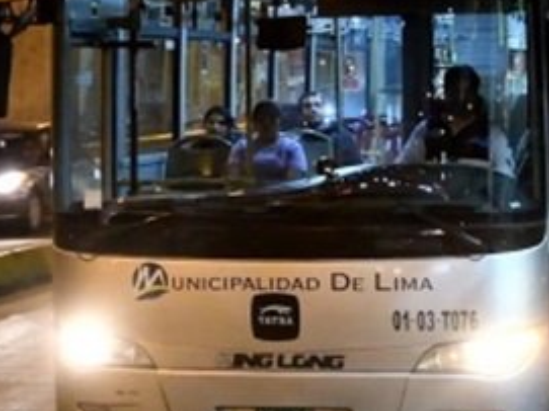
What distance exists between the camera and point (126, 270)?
832 centimetres

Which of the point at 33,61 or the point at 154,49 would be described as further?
the point at 33,61

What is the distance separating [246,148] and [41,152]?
681 inches

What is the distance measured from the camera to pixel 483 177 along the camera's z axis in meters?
8.39

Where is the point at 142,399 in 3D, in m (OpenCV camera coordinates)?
(-0.60, 0.89, 8.31)

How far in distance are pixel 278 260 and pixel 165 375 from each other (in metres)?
0.75

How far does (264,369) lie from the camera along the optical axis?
26.6 feet

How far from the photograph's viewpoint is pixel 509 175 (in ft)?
27.4

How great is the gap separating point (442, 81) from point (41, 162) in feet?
57.3

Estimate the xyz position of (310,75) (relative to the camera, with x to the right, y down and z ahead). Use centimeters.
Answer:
(18, -65, 907)

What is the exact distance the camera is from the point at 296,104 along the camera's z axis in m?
8.96

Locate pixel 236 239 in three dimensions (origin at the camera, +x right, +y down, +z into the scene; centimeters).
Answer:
(-17, 16, 819)

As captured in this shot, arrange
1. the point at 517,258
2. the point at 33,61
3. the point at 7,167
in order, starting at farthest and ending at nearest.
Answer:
the point at 33,61
the point at 7,167
the point at 517,258

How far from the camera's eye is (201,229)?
8.30m

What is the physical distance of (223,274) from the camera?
26.7ft

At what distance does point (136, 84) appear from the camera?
9052 millimetres

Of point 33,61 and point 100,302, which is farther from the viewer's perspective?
point 33,61

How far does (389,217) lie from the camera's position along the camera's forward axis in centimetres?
818

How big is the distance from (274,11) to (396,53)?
0.64 m

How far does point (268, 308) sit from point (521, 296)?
3.74ft

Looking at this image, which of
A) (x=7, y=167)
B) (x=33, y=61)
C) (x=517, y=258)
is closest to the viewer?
(x=517, y=258)

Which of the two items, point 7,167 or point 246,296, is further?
point 7,167

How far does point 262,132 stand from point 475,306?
1574 millimetres
